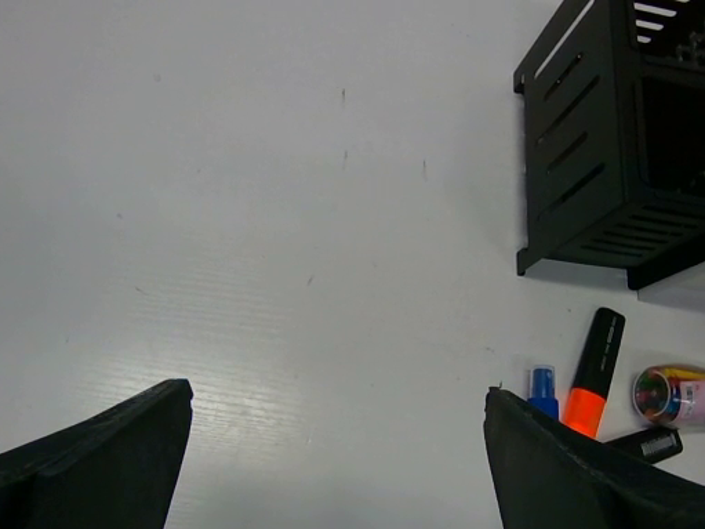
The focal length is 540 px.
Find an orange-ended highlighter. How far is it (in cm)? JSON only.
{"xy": [591, 390], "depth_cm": 39.9}
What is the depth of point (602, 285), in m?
0.437
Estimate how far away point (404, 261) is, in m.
0.409
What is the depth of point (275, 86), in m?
0.421
